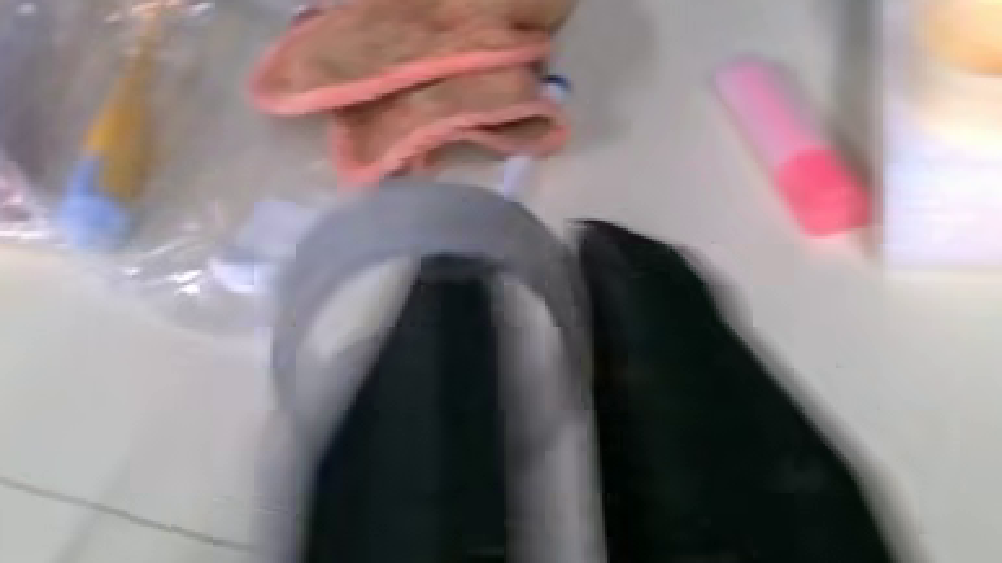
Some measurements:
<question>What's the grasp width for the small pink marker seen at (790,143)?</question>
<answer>2.6 centimetres.</answer>
